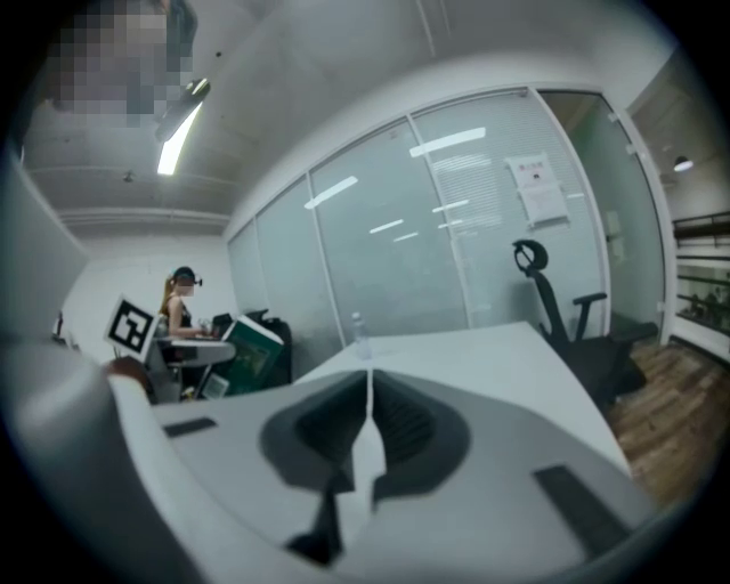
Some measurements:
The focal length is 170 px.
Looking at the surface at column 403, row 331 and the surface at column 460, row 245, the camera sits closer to the surface at column 460, row 245.
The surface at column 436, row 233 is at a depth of 1.1 m.
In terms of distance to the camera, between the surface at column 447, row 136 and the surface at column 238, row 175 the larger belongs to the surface at column 238, row 175.
